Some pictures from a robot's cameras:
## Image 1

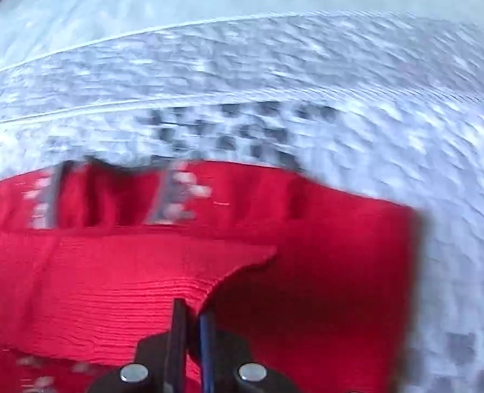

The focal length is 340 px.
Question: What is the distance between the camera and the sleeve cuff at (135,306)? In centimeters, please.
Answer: ~20.1 cm

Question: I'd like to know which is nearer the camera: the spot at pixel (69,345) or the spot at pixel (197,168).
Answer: The spot at pixel (69,345)

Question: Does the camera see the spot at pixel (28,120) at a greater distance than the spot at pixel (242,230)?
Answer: Yes

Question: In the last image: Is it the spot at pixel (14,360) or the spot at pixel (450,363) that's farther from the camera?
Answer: The spot at pixel (14,360)

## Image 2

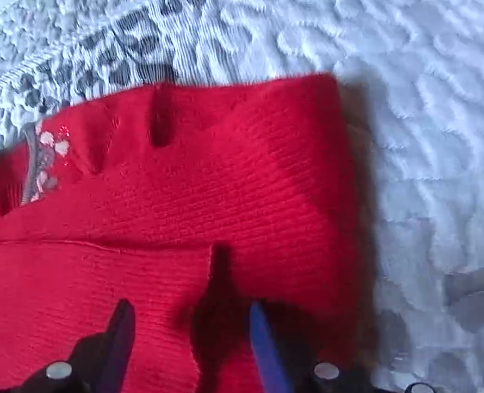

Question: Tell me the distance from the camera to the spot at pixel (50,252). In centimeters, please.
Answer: ~16.3 cm

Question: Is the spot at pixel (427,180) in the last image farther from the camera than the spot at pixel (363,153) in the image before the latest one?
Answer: No

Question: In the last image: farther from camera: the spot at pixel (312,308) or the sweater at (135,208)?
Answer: The sweater at (135,208)

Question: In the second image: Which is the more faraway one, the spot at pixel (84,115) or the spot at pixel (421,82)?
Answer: The spot at pixel (84,115)

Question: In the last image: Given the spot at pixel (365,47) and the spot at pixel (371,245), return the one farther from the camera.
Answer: The spot at pixel (365,47)

